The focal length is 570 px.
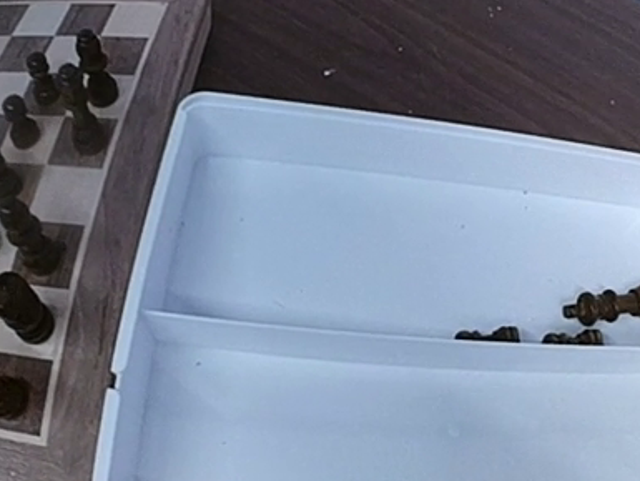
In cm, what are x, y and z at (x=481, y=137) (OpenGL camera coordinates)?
(7.6, 4.9, -25.8)

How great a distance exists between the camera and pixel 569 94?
33.9 cm

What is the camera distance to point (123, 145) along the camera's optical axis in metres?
0.257

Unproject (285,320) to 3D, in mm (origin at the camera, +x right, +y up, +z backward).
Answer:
(-15, -34, -243)

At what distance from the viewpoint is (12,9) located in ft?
0.989

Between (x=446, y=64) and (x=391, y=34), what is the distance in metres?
0.042

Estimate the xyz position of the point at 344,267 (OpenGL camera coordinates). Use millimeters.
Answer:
(11, -12, -258)

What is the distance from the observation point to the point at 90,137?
24.8 centimetres

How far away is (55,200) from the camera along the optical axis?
9.39 inches

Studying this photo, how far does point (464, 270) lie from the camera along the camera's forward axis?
0.860 ft

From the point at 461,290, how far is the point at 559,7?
0.276 m

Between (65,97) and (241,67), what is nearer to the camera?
(65,97)

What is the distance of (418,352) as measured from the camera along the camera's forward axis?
0.224 meters

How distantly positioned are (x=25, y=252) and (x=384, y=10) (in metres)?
0.276

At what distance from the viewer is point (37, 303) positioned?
195mm

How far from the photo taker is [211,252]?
255 mm

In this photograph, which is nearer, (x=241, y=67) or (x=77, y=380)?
(x=77, y=380)

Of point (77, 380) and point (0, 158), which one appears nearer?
point (77, 380)

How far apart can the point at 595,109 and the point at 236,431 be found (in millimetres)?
296

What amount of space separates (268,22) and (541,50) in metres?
0.189

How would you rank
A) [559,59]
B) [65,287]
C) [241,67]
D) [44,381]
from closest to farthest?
1. [44,381]
2. [65,287]
3. [241,67]
4. [559,59]

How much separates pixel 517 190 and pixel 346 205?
0.093m

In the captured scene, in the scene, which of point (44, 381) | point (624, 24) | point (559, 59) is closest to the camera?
point (44, 381)
